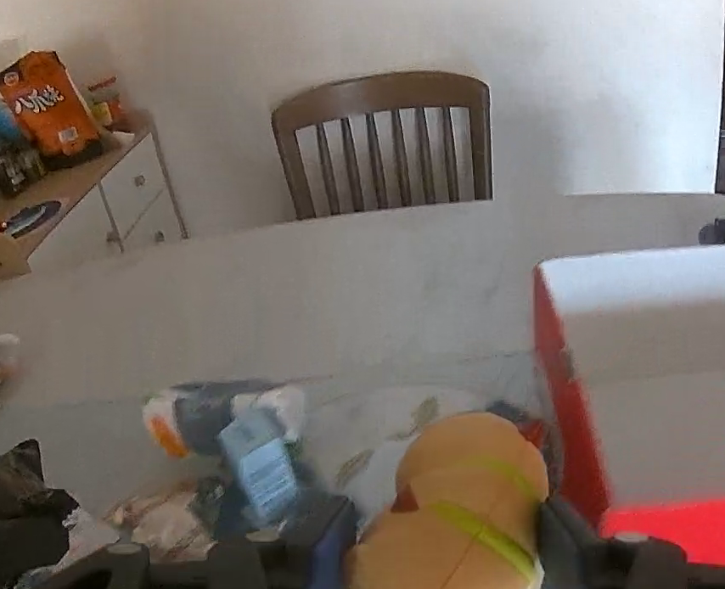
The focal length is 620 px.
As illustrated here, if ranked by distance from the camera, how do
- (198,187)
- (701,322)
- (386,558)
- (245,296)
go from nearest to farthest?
(386,558)
(701,322)
(245,296)
(198,187)

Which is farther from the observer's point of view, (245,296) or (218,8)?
(218,8)

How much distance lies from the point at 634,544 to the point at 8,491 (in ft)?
0.638

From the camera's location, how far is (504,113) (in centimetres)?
132.2

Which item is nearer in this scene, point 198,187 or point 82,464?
point 82,464

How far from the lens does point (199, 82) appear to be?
131.5cm

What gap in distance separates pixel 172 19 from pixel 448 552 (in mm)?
1364

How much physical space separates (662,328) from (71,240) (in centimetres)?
91.9

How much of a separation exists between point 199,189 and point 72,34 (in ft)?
1.617

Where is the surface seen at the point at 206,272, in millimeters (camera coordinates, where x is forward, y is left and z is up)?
(721, 181, 27)

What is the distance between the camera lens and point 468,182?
1.348 metres

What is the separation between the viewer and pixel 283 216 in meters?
1.482

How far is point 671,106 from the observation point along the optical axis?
1266 millimetres

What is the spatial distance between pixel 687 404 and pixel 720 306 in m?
0.077

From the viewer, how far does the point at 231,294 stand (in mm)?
667

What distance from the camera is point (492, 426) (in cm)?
14.5

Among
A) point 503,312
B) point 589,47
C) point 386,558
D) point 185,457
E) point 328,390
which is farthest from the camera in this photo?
point 589,47

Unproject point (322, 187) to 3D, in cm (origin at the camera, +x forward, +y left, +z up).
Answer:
(139.8, 9.2, 23.7)

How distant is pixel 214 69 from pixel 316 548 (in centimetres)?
134.7

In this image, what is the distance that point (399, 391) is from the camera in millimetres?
488

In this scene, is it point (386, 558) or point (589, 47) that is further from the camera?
point (589, 47)

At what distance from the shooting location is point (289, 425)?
412 millimetres

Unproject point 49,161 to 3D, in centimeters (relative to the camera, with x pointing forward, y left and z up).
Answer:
(119.3, 66.0, 28.8)
